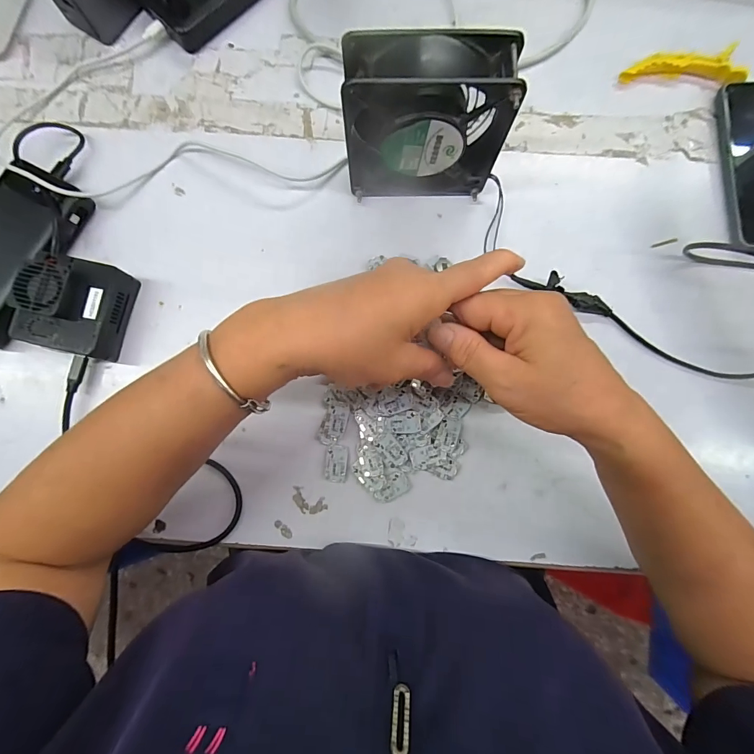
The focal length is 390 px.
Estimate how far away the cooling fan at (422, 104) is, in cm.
30.6
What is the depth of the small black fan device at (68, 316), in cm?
32.6
